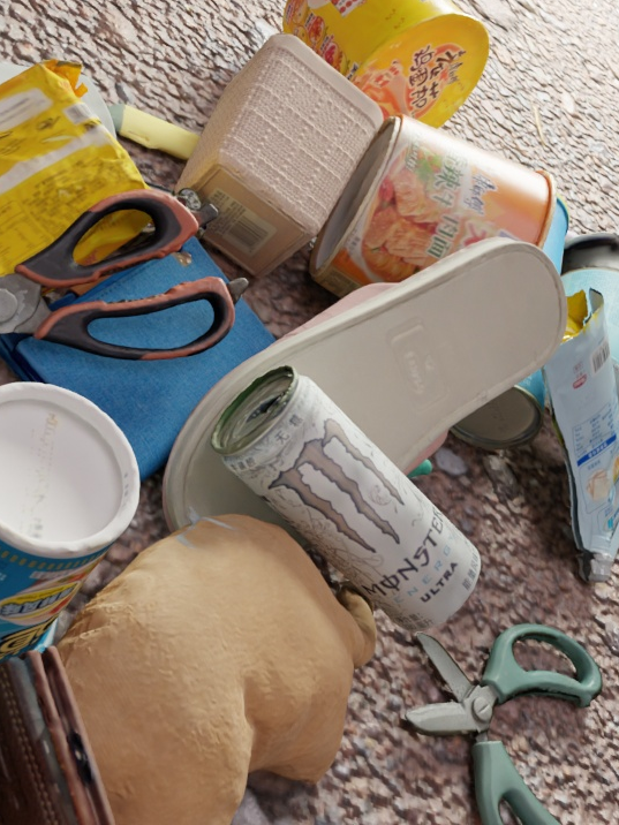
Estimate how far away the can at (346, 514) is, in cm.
52.6
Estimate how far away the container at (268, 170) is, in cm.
66.7
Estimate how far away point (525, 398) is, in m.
0.73
